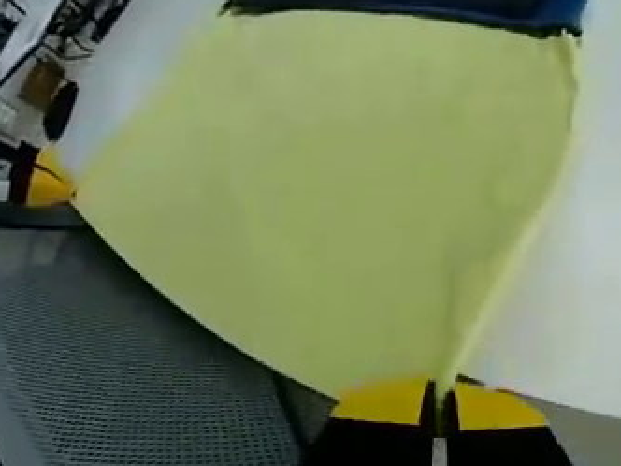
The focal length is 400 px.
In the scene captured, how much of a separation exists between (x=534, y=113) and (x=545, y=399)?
0.147 metres

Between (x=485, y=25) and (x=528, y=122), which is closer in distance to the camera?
(x=528, y=122)

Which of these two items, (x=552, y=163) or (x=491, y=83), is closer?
(x=552, y=163)

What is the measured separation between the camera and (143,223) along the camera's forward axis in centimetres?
25.7

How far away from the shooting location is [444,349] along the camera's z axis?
0.147 metres

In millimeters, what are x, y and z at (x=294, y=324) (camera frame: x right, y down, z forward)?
(-9, 42, 182)

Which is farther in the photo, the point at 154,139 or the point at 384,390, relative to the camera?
the point at 154,139

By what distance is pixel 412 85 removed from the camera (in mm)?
209

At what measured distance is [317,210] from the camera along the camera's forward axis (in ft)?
0.667

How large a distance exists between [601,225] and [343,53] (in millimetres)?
192

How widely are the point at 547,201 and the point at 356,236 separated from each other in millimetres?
96

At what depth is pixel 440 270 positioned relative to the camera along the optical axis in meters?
0.163

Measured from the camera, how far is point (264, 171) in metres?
0.229

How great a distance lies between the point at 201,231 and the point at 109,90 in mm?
359

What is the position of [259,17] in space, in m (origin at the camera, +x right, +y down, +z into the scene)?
(-0.057, -0.186, 0.314)

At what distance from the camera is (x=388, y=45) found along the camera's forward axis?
0.754 feet

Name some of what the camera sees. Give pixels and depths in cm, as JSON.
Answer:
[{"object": "T-shirt", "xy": [354, 167], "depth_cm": 20.4}]

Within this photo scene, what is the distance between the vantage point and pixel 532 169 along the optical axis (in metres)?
0.166
